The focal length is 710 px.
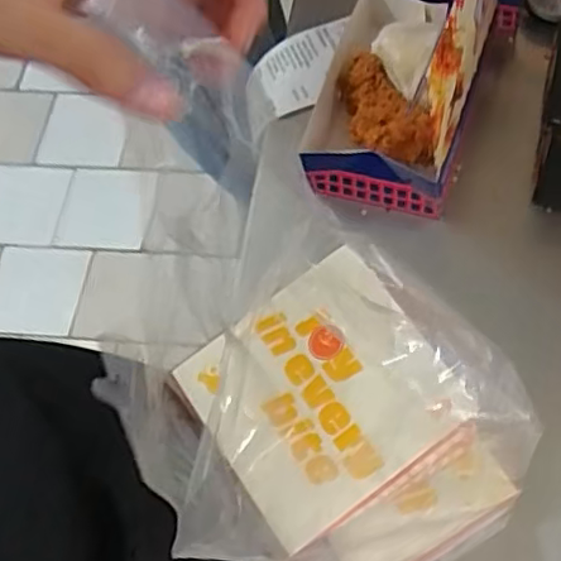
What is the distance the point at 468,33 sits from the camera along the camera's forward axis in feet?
1.511

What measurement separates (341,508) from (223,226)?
419 millimetres

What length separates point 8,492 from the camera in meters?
0.305

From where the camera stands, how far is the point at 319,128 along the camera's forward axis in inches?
23.88

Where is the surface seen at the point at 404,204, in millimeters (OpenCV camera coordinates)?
(98, -59, 542)

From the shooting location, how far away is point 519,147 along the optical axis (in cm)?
57.7

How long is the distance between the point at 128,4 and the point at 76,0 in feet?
0.049

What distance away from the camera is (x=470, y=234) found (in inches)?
24.02

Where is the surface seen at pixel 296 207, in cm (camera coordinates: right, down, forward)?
(1.9, -6.5, 65.9)

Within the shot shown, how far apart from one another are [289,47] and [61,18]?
42.5 centimetres

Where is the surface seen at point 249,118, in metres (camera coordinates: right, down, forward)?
(-0.020, -0.134, 0.618)

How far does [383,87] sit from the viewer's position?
0.551 m

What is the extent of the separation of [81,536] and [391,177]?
321 millimetres

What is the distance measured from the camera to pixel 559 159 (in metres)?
0.475

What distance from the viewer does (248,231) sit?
68.8 centimetres

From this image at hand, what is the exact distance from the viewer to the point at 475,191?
0.603 m
